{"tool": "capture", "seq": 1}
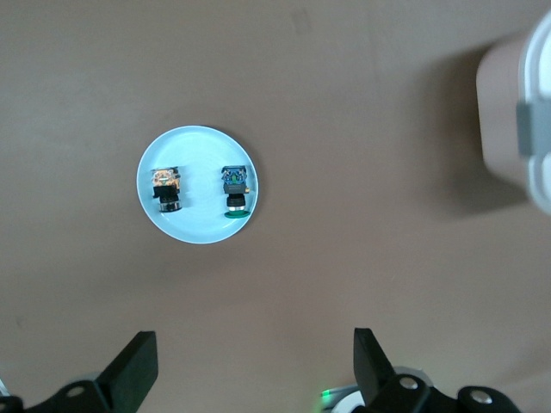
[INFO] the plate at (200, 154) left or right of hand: Left
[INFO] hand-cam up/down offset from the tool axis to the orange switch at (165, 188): Up 0.066 m
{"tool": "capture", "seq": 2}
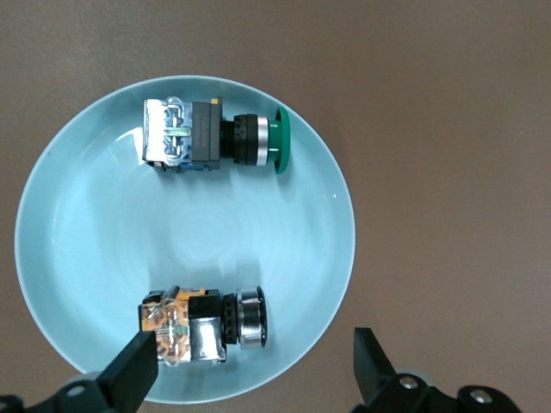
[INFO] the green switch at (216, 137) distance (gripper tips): 0.105 m
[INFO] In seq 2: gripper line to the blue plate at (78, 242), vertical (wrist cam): Up 0.042 m
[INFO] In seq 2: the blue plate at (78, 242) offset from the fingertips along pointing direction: 0.027 m
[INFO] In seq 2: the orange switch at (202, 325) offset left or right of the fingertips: Left 0.030 m
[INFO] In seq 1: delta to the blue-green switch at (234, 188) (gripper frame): Left 0.055 m, up 0.066 m, forward 0.341 m
